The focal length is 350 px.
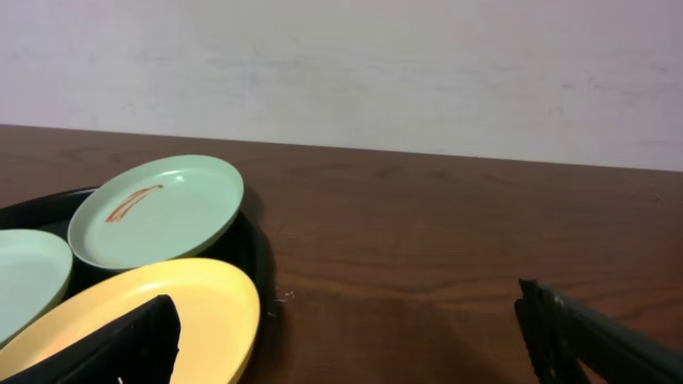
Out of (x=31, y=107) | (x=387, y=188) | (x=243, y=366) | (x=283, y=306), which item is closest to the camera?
(x=243, y=366)

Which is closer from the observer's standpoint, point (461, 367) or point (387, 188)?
point (461, 367)

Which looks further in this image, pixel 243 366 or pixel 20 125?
pixel 20 125

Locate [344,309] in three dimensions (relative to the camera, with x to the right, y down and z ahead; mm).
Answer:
(5, 109, 315)

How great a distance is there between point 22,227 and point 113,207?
10.3cm

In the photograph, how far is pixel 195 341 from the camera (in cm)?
26.3

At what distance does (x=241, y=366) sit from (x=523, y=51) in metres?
0.55

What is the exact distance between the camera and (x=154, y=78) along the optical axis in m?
0.60

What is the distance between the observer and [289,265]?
1.190 feet

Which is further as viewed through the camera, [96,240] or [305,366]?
[96,240]

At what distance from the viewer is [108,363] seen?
0.07m

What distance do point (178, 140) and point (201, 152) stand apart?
7.3 cm

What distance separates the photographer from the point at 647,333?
0.980 feet

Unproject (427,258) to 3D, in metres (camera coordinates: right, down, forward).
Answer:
(0.097, 0.074, 0.377)

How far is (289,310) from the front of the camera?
0.31 meters

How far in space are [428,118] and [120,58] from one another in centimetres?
53.5

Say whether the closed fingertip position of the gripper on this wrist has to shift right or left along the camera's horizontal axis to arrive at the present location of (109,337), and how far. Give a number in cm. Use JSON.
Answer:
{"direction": "left", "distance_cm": 4.7}

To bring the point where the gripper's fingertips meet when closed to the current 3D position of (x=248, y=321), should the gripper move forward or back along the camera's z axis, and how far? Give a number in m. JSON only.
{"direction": "forward", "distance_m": 0.165}

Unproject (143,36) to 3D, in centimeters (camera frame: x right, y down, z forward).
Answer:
(-32.0, -25.3, 56.3)

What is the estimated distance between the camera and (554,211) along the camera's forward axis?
1.520 feet

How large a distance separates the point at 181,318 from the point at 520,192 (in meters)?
0.47

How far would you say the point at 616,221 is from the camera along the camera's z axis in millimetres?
447

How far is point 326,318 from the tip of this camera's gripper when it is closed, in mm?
226

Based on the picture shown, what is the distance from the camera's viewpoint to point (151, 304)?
0.09 meters

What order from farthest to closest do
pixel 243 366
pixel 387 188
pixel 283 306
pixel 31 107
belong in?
pixel 31 107
pixel 387 188
pixel 283 306
pixel 243 366

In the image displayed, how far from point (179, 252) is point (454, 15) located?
484 millimetres

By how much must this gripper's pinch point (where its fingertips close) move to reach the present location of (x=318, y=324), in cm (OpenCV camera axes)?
(-1.7, 8.2, 20.6)
